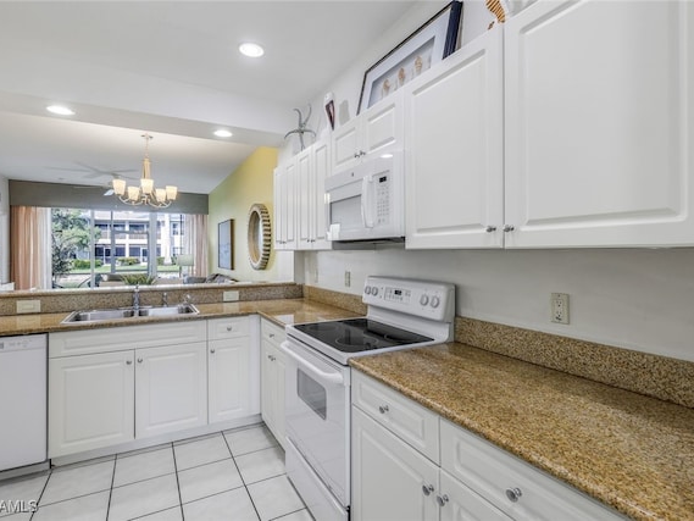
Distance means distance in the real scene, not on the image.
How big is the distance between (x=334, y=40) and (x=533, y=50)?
1613mm

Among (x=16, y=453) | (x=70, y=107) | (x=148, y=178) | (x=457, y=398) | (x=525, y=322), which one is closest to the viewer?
(x=457, y=398)

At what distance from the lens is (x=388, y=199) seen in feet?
5.50

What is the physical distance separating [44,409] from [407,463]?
2.19 metres

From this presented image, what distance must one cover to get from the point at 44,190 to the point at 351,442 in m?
8.13

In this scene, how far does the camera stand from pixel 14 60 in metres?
2.34

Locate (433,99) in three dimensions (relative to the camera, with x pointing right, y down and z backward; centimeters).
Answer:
(34, -63, -146)

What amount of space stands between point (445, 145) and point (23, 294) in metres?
2.95

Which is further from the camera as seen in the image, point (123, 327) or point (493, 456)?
point (123, 327)

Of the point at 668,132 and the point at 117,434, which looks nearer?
the point at 668,132

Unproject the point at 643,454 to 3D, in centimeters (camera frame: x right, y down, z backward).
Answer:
(64, 42, -81)

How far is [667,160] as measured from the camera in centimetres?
81

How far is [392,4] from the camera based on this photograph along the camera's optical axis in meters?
2.03

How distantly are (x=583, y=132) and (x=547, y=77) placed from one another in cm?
21

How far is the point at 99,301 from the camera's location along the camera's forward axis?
2785 mm

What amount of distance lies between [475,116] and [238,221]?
5195 millimetres

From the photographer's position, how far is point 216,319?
2621 millimetres

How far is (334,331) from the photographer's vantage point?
2029mm

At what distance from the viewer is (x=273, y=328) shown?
8.02 feet

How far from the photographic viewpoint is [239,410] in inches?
107

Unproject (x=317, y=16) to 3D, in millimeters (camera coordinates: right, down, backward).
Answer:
(-167, -1390, -2112)

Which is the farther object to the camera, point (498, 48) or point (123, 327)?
point (123, 327)

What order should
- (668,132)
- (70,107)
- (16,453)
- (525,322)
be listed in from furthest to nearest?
(70,107) > (16,453) > (525,322) > (668,132)
